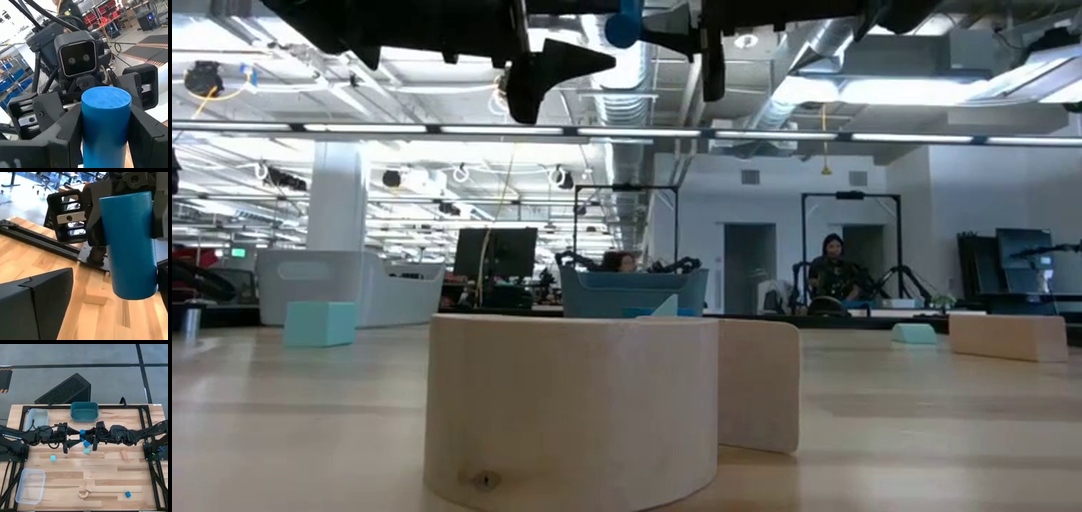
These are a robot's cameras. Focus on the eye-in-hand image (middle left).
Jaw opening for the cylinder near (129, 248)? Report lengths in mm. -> 27
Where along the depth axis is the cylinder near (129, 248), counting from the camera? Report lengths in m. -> 0.096
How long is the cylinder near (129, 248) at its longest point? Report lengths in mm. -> 60
